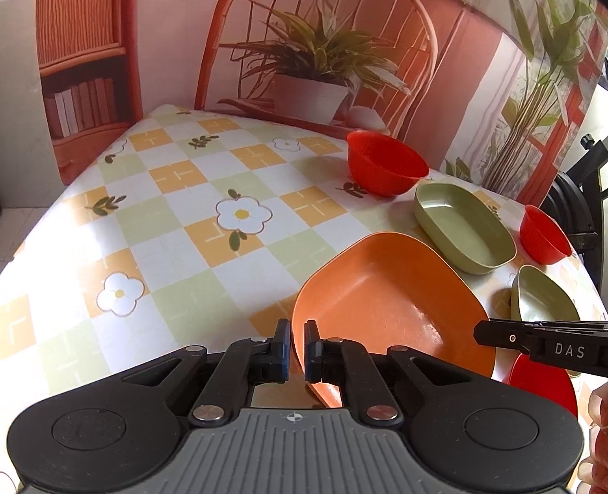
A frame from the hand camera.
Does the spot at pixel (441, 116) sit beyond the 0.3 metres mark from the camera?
yep
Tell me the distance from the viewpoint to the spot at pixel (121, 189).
0.287 metres
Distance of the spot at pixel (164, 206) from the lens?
0.283 metres
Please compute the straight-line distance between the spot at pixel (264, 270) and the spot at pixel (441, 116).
0.532 metres
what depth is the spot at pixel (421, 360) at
0.084 metres
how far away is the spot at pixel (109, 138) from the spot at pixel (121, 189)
0.338 metres
